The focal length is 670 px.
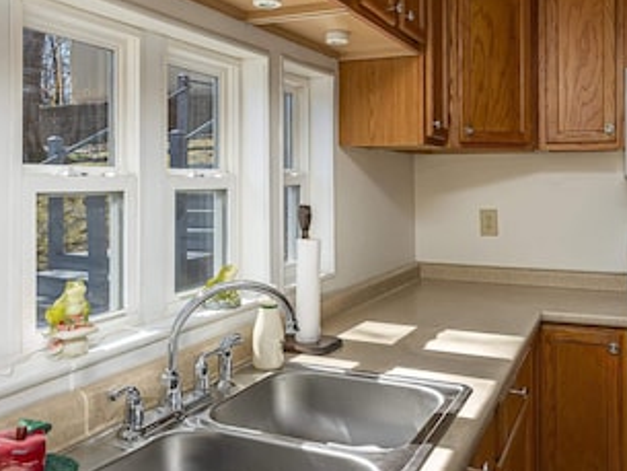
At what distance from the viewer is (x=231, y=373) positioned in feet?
5.36

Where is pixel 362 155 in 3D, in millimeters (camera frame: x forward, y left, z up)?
(2760, -197, 323)

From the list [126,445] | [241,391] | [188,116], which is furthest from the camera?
[188,116]

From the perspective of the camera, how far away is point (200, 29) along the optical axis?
1687mm

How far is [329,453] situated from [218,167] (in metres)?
1.07

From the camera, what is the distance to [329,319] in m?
2.41

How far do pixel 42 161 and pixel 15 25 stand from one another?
0.27 m

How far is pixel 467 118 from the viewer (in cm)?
266

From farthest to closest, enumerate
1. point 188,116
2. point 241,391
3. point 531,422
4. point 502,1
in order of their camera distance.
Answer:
point 502,1, point 531,422, point 188,116, point 241,391

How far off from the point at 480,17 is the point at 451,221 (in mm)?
991

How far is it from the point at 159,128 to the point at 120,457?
0.83 m

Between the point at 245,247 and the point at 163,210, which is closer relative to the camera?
the point at 163,210

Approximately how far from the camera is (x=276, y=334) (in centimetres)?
174

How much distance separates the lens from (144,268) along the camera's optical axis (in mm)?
1620

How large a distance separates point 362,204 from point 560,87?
3.02 feet

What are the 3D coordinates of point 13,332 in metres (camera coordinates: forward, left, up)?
(1.24, 0.57, -0.18)

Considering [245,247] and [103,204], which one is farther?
[245,247]

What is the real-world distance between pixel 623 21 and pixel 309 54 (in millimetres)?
1288

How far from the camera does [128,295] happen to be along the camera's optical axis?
5.25 feet

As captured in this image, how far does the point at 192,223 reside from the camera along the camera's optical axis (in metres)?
1.91

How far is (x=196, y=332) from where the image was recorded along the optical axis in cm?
169

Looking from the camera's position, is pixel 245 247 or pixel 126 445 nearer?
pixel 126 445

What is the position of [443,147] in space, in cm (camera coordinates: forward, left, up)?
(269, -51, 35)
